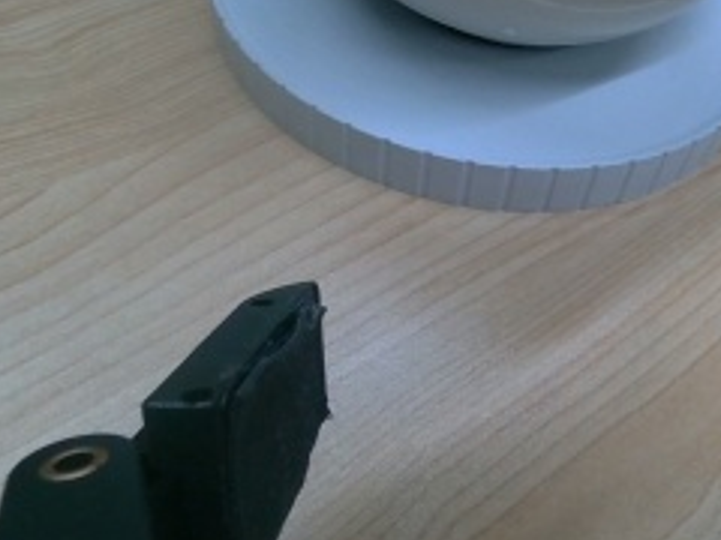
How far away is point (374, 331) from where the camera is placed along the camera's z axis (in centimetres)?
14.1

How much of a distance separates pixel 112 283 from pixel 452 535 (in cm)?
8.8

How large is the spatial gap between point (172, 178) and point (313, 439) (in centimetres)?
9.4

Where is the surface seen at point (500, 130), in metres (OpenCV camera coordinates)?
(0.034, -0.034, 0.156)

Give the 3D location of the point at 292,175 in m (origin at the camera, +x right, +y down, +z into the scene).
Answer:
(-0.016, -0.023, 0.165)

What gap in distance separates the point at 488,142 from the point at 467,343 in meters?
0.049

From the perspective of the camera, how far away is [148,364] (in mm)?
138

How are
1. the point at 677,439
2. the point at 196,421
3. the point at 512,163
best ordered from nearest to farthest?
1. the point at 196,421
2. the point at 677,439
3. the point at 512,163

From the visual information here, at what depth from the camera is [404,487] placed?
0.122 m

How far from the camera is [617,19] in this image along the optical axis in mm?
149

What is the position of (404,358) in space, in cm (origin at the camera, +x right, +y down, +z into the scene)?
(1.0, 1.9, 13.8)

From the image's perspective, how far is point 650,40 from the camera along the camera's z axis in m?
0.180

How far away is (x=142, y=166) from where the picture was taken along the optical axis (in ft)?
0.548

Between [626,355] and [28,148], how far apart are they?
14.8cm

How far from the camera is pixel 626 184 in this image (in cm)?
15.6

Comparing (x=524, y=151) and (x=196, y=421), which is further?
(x=524, y=151)

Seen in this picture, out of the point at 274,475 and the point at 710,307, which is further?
the point at 710,307

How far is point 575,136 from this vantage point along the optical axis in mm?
155

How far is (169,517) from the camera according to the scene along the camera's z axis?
72 mm

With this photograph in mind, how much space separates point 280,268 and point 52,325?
1.83 inches

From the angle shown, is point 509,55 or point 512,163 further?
point 509,55

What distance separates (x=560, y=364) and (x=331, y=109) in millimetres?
80

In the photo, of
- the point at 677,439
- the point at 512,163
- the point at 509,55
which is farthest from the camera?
the point at 509,55
